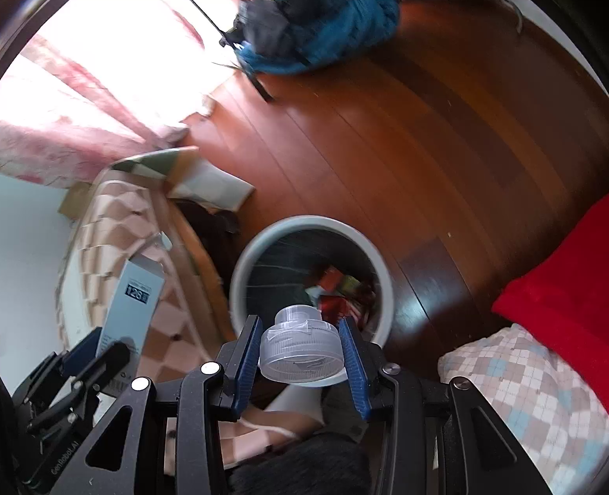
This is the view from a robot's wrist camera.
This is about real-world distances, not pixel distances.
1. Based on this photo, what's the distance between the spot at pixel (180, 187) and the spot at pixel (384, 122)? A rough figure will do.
58 cm.
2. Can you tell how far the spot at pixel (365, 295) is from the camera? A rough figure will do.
48 cm.
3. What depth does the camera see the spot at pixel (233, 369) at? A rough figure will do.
7 cm.
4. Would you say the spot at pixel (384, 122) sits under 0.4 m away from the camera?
Nope.
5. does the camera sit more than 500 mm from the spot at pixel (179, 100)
Yep.
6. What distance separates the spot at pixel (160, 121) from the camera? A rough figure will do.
80 cm.
